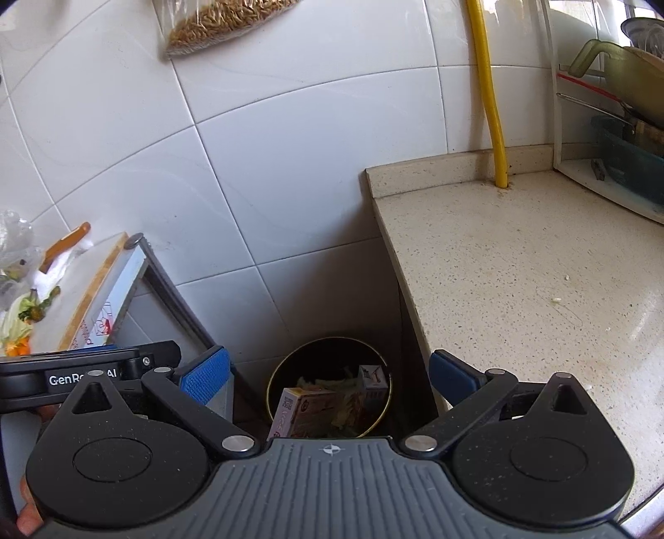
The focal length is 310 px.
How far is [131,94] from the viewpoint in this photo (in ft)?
1.247

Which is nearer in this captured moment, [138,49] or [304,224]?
[138,49]

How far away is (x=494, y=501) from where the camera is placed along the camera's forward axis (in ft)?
0.119

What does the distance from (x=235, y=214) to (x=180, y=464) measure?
0.556m

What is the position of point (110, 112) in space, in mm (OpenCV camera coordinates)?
(-397, -299, 390)

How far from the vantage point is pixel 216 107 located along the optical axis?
0.432 metres

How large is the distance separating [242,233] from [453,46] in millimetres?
528

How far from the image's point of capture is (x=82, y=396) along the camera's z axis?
0.060 m

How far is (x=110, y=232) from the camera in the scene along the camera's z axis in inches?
21.22

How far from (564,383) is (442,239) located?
0.366 metres

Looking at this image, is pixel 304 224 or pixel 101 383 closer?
pixel 101 383

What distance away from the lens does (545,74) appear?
394 millimetres

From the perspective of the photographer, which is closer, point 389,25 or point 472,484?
point 472,484

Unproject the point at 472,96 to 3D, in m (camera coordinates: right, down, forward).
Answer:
(0.255, -0.328, 0.444)

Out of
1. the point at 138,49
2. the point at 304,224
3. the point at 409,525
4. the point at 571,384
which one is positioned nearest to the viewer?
the point at 409,525

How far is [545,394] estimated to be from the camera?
0.065 meters

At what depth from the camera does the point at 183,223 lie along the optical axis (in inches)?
21.86

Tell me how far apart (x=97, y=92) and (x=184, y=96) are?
0.186 meters

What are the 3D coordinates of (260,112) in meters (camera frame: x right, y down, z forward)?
(-0.116, -0.274, 0.449)

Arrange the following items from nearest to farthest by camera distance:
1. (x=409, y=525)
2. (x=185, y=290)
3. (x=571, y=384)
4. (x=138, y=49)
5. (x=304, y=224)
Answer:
(x=409, y=525)
(x=571, y=384)
(x=138, y=49)
(x=304, y=224)
(x=185, y=290)

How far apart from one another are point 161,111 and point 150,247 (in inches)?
11.20

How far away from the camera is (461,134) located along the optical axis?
0.492 m

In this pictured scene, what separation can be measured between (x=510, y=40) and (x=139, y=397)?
66.8 cm
